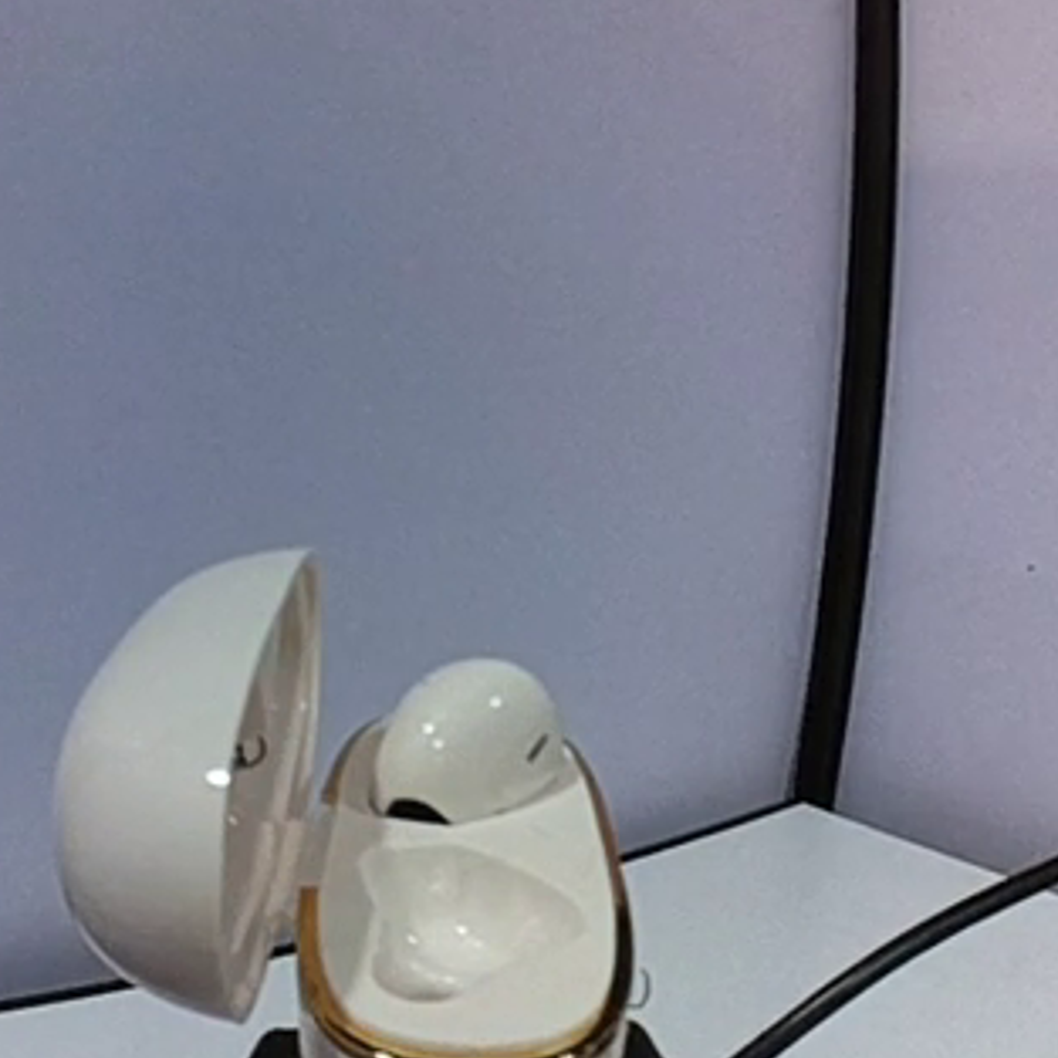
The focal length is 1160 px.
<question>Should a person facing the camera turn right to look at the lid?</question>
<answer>Yes.</answer>
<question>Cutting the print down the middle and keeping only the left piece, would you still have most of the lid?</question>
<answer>Yes.</answer>
